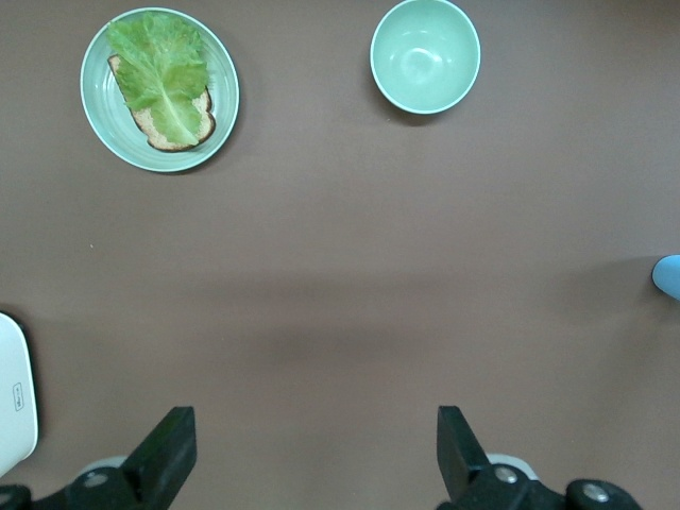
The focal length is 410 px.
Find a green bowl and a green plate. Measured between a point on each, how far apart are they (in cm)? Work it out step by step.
Green bowl: pixel (426, 52), depth ≈ 53.0 cm
Green plate: pixel (109, 117), depth ≈ 53.5 cm
Offset in the image plane ≈ 42.1 cm
Depth offset = 53.5 − 53.0 = 0.5 cm
Straight-line distance = √(offset in the image plane² + depth offset²) = √(42.1² + 0.5²) = 42.1 cm
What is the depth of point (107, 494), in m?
0.098
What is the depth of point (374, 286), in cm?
59.5
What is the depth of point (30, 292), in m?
0.583
